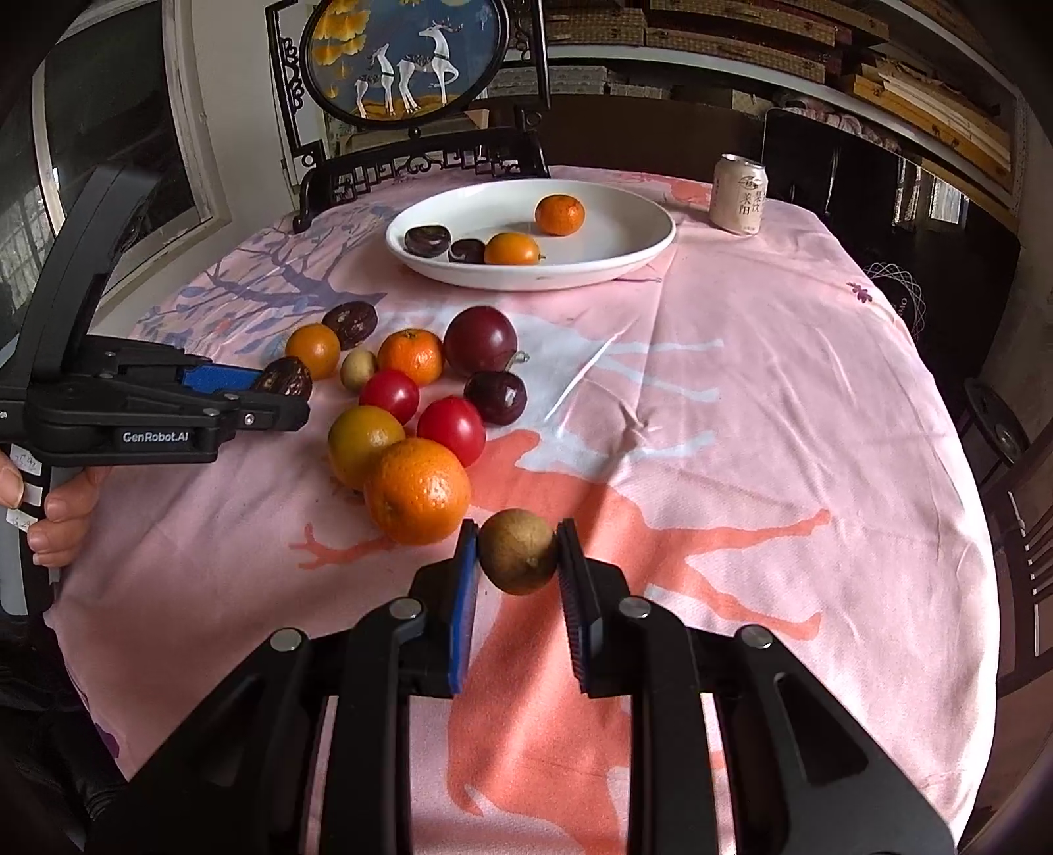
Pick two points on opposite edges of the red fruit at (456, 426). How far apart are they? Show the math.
True size ≈ 3.0 cm
Opposite edges: (426, 407), (484, 445)
Size in the image = √((484 - 426)² + (445 - 407)²) = 69 px
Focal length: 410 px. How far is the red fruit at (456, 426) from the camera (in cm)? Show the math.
Distance = focal length × true size / size in the image = 410 × 3.0 / 69 = 17.8 cm
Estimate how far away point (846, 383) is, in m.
0.199
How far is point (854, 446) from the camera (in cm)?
16.6
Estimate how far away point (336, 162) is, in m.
0.483
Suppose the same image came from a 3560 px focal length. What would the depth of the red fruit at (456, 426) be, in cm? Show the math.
Distance = focal length × true size / size in the image = 3560 × 3.0 / 69 = 154.8 cm
